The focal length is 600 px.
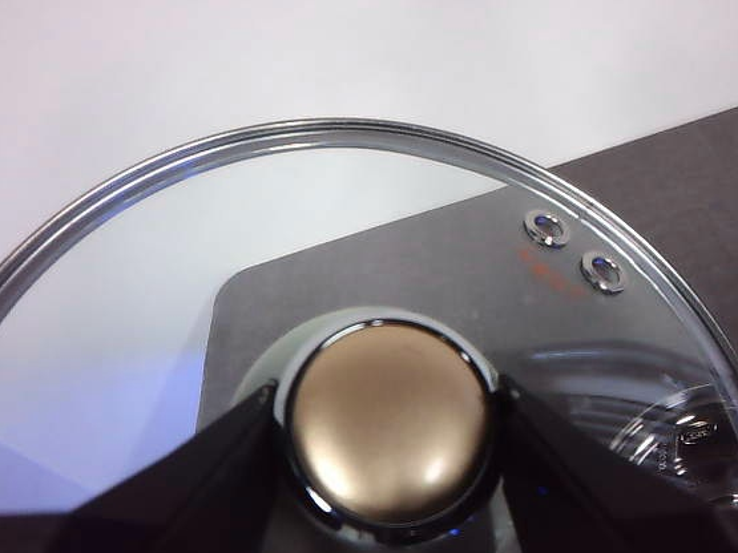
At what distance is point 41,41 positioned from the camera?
0.643 metres

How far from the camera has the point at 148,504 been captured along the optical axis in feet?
0.270

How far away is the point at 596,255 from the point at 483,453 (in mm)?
101

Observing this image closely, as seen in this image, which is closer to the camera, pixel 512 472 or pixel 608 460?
pixel 608 460

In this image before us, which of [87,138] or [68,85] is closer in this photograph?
[68,85]

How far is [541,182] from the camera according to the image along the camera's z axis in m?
0.190

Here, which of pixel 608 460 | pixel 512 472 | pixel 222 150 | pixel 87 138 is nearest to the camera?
pixel 608 460

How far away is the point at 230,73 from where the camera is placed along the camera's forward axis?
70.3 cm

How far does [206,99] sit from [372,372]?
680mm

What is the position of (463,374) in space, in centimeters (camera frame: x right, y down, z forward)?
(1.7, 1.8, 11.1)

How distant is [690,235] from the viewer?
678mm

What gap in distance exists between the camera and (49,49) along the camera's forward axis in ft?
2.134

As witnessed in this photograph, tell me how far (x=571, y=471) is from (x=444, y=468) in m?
0.022

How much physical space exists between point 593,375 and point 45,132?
723mm

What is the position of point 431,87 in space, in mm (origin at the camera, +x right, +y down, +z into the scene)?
(76, -230, 730)

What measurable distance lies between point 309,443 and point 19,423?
118mm

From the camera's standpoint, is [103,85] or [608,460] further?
[103,85]

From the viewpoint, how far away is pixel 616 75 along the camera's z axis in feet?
2.398

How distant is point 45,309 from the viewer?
0.179 metres

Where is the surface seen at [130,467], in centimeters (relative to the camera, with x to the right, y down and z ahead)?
(-7.2, 5.8, 18.6)

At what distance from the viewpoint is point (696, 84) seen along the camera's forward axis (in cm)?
74.7

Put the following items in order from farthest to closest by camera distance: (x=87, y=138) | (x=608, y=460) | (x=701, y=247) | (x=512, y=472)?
(x=87, y=138) > (x=701, y=247) > (x=512, y=472) > (x=608, y=460)

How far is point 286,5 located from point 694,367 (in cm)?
60.3
